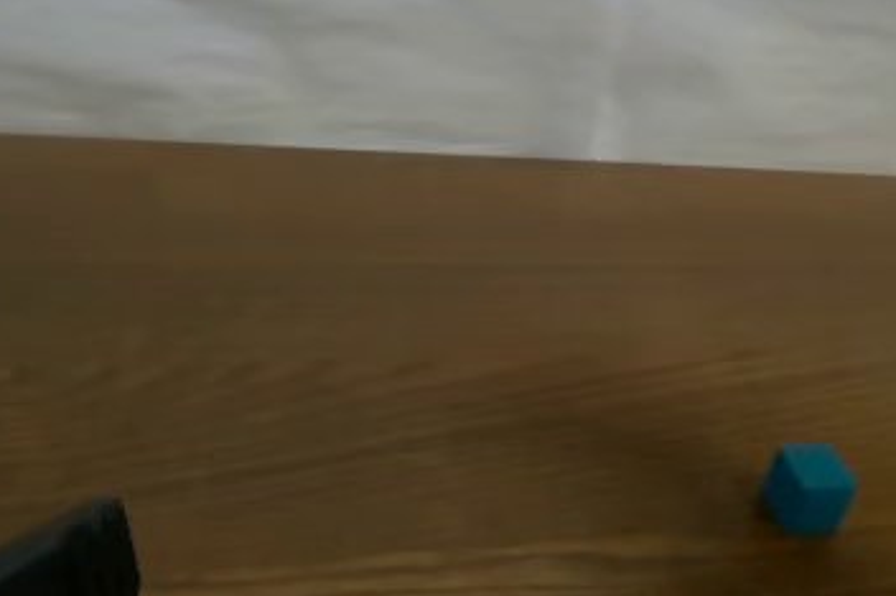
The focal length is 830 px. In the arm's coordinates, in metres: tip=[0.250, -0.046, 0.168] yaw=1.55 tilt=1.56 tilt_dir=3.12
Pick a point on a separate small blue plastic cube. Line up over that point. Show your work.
Separate small blue plastic cube: at (808, 490)
Going straight down, the gripper lands: below the picture
Gap right in the picture ≈ 0.133 m
Gap up in the picture ≈ 0.200 m
Picture right, in the arm's axes = (cos(yaw), sin(yaw)) = (cos(1.55), sin(1.55)) = (0.021, 1.000)
Picture up, in the arm's axes = (-sin(yaw), cos(yaw)) = (-1.000, 0.021)
Move = gap right · picture right + gap up · picture up = 0.133 · (0.021, 1.000) + 0.200 · (-1.000, 0.021) = (-0.197, 0.137) m
New position = tip + move = (0.250, -0.046) + (-0.197, 0.137) = (0.053, 0.091) m
Length of the move = √((-0.197)² + 0.137²) = 0.240 m
Lined up already (within 0.02 m)? 0.240 ≥ 0.02, so no
